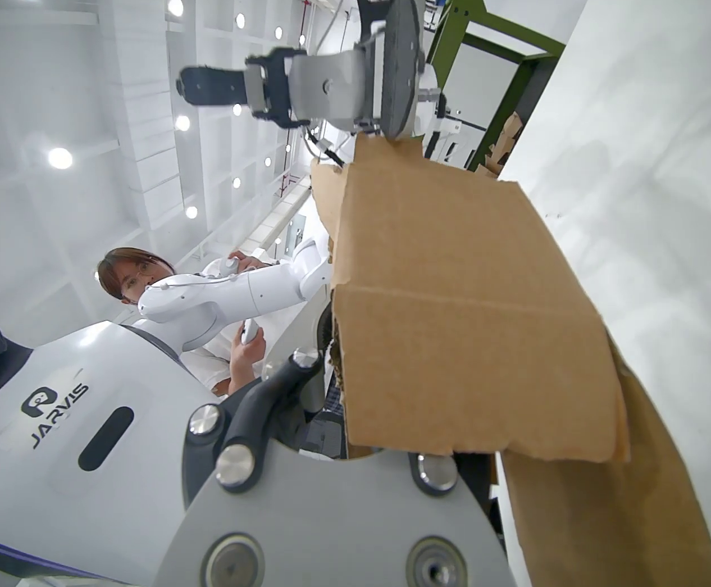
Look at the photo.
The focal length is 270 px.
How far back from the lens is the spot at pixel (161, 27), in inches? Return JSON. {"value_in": 115.9}
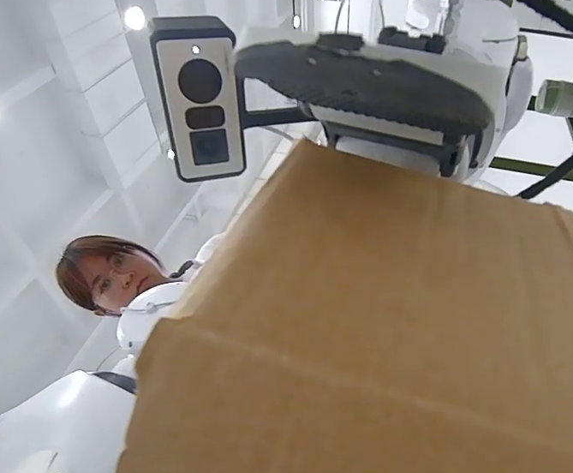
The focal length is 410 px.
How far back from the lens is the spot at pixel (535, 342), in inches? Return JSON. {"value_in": 2.4}
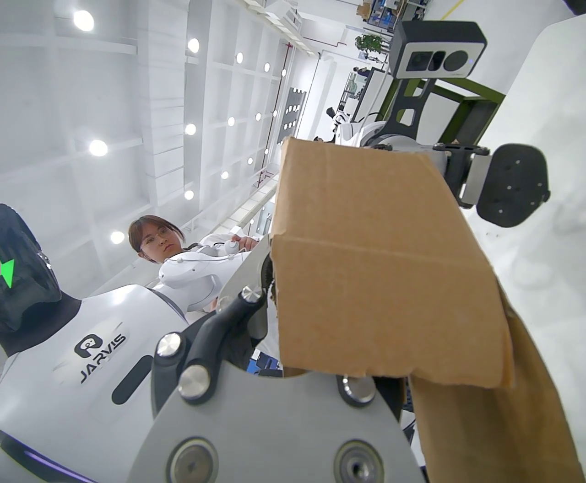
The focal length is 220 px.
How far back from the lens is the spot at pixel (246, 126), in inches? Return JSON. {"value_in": 221.4}
